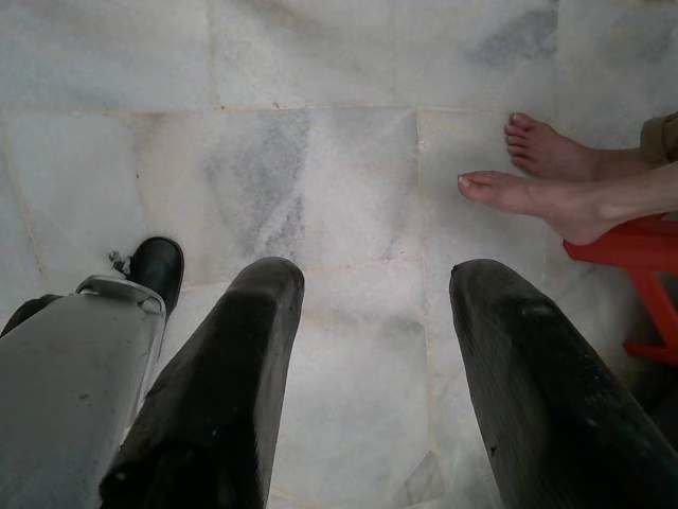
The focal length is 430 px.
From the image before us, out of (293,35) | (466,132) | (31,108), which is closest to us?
(31,108)

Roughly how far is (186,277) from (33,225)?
206 mm

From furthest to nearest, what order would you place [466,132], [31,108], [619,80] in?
[619,80] → [466,132] → [31,108]

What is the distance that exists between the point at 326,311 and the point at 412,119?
34.6 centimetres

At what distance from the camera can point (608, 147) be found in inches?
34.31

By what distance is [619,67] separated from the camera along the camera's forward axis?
2.805 ft

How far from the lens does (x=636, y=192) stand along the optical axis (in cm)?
49.2

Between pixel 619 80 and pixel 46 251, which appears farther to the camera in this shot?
pixel 619 80

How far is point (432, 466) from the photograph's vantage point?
2.635ft

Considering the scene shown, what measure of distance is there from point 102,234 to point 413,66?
53.8 cm

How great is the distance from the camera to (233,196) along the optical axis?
2.044 feet

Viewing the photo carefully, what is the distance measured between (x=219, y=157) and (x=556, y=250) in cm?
66.0

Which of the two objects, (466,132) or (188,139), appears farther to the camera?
(466,132)

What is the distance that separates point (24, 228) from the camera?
552 millimetres

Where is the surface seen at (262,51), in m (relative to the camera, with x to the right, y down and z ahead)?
(-0.110, -0.290, 0.610)

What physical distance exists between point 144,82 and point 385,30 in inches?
14.51

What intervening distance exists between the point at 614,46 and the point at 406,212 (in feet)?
1.909

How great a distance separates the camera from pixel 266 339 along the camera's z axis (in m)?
0.066

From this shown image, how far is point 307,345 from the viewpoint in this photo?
2.242 feet

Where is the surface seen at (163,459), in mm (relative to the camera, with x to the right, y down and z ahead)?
(-26, 31, 62)

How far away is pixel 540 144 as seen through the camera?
0.723m

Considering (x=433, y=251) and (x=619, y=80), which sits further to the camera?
(x=619, y=80)

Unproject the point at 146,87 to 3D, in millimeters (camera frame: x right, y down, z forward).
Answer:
(-261, -223, 572)
